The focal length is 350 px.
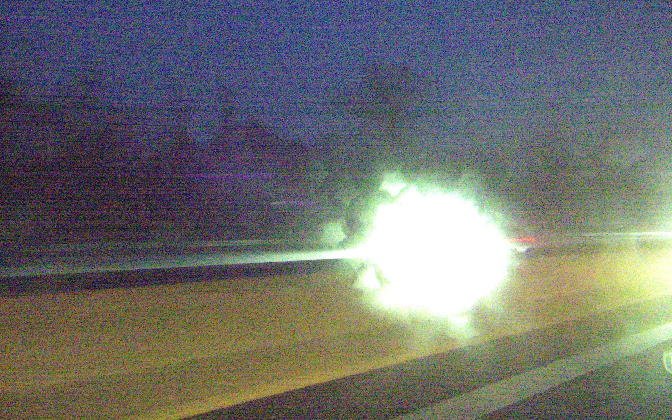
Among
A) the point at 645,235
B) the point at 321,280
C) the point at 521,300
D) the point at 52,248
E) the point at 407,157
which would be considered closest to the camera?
the point at 321,280

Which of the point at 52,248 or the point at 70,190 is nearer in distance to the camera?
the point at 52,248

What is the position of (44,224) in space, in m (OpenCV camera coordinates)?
(-19.70, 0.92, 23.95)

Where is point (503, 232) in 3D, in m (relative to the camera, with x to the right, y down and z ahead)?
(6.59, 0.87, 13.74)

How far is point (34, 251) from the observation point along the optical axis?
16.8 meters

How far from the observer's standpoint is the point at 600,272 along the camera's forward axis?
6.17 m

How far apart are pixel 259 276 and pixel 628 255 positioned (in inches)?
292

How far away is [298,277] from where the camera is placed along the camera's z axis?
10.9ft

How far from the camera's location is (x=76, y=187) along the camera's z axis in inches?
1815

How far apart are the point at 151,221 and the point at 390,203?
88.8 feet

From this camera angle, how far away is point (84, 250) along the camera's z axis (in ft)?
58.1

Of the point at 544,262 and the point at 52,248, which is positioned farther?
the point at 52,248

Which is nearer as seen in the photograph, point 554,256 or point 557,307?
point 557,307

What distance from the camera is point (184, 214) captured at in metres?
57.3

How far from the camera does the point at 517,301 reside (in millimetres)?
4822

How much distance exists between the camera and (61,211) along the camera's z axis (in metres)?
43.9

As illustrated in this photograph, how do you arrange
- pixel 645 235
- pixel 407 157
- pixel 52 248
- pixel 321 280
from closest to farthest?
1. pixel 321 280
2. pixel 645 235
3. pixel 52 248
4. pixel 407 157

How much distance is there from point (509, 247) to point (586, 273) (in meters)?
1.23

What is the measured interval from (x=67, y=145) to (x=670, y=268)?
55.8 m

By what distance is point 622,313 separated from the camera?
5.65m

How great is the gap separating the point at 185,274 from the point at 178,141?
5988cm

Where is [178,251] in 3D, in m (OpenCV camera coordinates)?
(-8.84, 2.20, 19.76)

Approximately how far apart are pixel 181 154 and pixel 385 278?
60244mm
